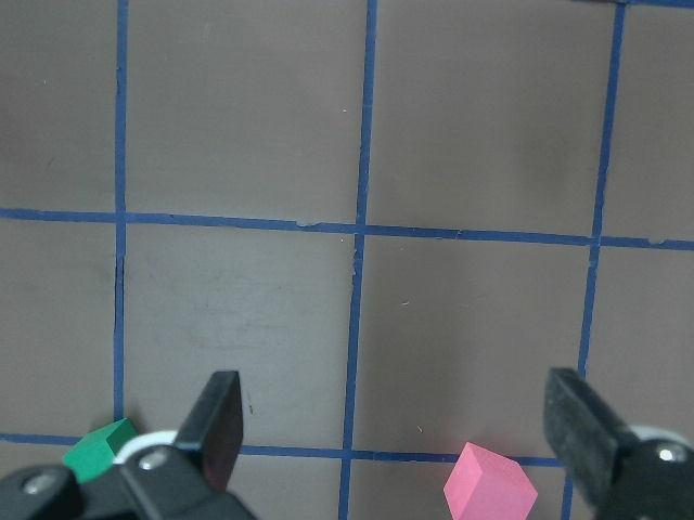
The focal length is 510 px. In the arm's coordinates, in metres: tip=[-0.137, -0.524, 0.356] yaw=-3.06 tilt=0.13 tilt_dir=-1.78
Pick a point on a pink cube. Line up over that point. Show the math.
Pink cube: at (488, 486)
Going straight down, the gripper lands at: (362, 268)
Gap right in the image ≈ 0.113 m
Gap up in the image ≈ -0.201 m
Image right, in the arm's axes = (cos(yaw), sin(yaw)) = (cos(-3.06), sin(-3.06)) = (-0.997, -0.082)
Image up, in the arm's axes = (-sin(yaw), cos(yaw)) = (0.082, -0.997)
Move = gap right * image right + gap up * image up = 0.113 * (-0.997, -0.082) + (-0.201) * (0.082, -0.997) = (-0.129, 0.191) m
Goal = tip + move = (-0.137, -0.524) + (-0.129, 0.191) = (-0.266, -0.333) m
Distance to move = sqrt((-0.129)^2 + 0.191^2) = 0.230 m
Lined up already (within 0.02 m)? 0.230 >= 0.02, so no
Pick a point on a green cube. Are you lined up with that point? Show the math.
Green cube: at (90, 457)
Going straight down, the gripper lands at: (362, 268)
Gap right in the image ≈ -0.256 m
Gap up in the image ≈ -0.167 m
Image right, in the arm's axes = (cos(yaw), sin(yaw)) = (cos(-3.06), sin(-3.06)) = (-0.997, -0.082)
Image up, in the arm's axes = (-sin(yaw), cos(yaw)) = (0.082, -0.997)
Move = gap right * image right + gap up * image up = -0.256 * (-0.997, -0.082) + (-0.167) * (0.082, -0.997) = (0.242, 0.187) m
Goal = tip + move = (-0.137, -0.524) + (0.242, 0.187) = (0.105, -0.337) m
Distance to move = sqrt(0.242^2 + 0.187^2) = 0.306 m
Lined up (within 0.02 m)? 0.306 >= 0.02, so no
